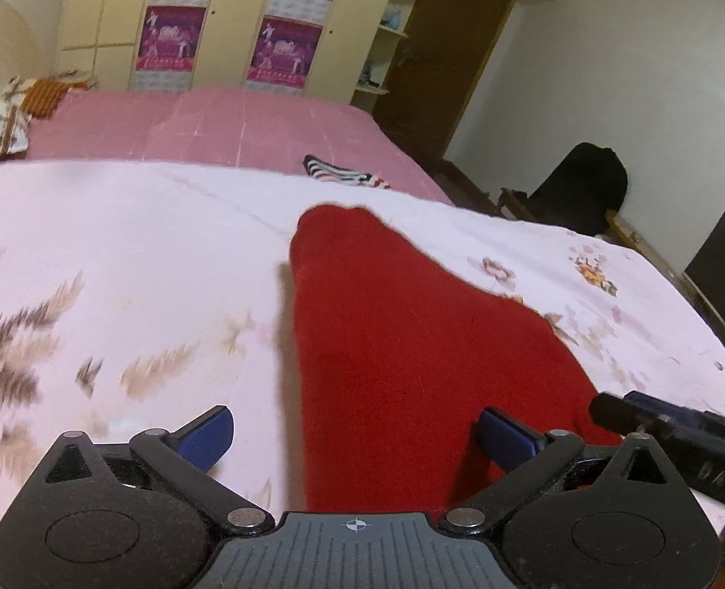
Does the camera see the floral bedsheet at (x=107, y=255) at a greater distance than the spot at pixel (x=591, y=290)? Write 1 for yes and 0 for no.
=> 0
